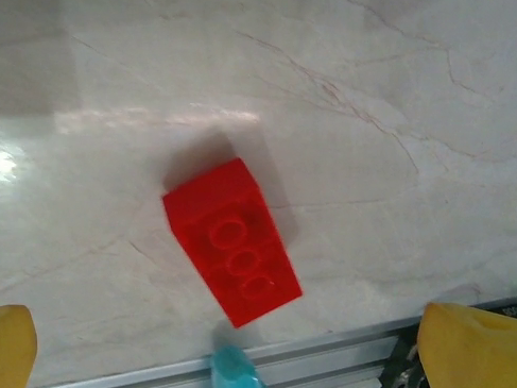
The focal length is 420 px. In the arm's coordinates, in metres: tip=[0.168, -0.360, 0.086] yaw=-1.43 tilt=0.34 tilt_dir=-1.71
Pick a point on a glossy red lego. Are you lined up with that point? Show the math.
Glossy red lego: at (222, 224)
Spot straight below the gripper: (162, 175)
Gap right in the picture ≈ 0.015 m
Gap up in the picture ≈ -0.010 m
Picture right, in the arm's axes = (cos(yaw), sin(yaw)) = (cos(-1.43), sin(-1.43)) = (0.140, -0.990)
Picture up, in the arm's axes = (-sin(yaw), cos(yaw)) = (0.990, 0.140)
Move = gap right × picture right + gap up × picture up = 0.015 × (0.140, -0.990) + (-0.010) × (0.990, 0.140) = (-0.008, -0.016) m
Goal = tip + move = (0.168, -0.360) + (-0.008, -0.016) = (0.160, -0.376) m
Length of the move = √((-0.008)² + (-0.016)²) = 0.018 m
Lined up (within 0.02 m)? 0.018 < 0.02, so yes
